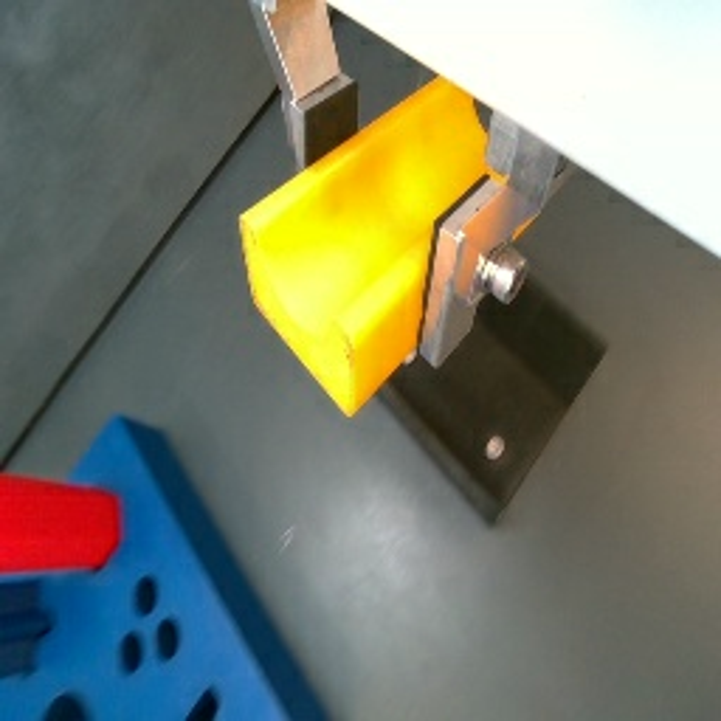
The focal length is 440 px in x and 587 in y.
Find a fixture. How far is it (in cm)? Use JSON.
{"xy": [508, 421], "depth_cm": 29.0}
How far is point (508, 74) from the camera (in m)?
0.07
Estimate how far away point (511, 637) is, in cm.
26.9
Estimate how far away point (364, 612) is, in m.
0.29
